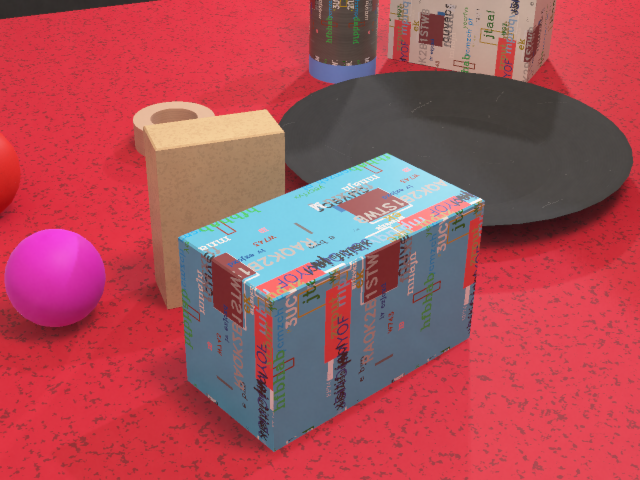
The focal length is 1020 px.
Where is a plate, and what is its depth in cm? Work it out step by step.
Pixel: (465, 139)
Opposite edges: (295, 103), (623, 182)
Size in pixels = √((623 - 295)² + (182 - 103)²) = 337 px
Actual size ≈ 23.1 cm
Depth = focal length × actual size / size in pixels = 1020 × 23.1 / 337 = 69.9 cm
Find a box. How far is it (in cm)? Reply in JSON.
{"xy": [328, 294], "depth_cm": 42.3}
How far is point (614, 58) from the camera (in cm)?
85.1
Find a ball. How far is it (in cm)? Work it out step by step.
Pixel: (54, 277)
Opposite edges: (55, 229), (55, 326)
Size in pixels = 326 - 229 = 97 px
Actual size ≈ 4.7 cm
Depth = focal length × actual size / size in pixels = 1020 × 4.7 / 97 = 49.4 cm
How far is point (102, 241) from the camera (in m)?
0.590
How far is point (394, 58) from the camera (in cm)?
84.0
